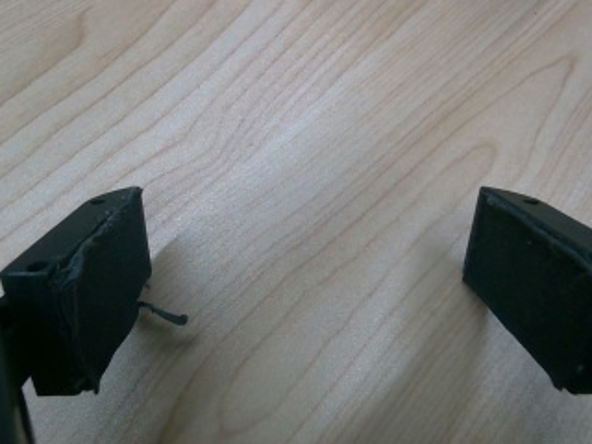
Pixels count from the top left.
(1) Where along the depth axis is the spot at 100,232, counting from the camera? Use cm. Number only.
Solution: 7.0
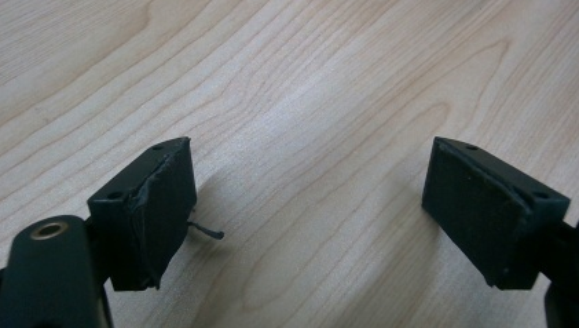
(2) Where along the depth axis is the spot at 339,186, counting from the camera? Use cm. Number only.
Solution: 10.3
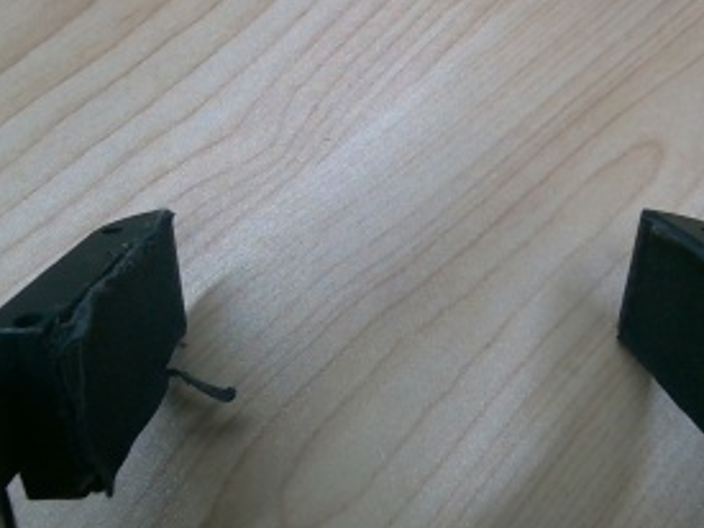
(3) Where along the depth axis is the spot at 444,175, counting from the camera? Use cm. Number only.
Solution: 11.3
